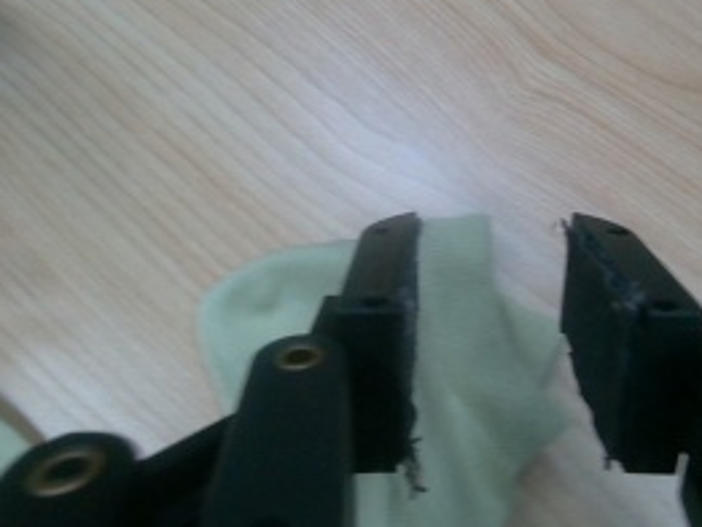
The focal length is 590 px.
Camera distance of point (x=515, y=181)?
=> 18 cm.
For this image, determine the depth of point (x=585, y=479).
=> 15 cm.
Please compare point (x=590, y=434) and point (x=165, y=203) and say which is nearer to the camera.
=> Point (x=590, y=434).
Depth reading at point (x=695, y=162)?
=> 18 cm.
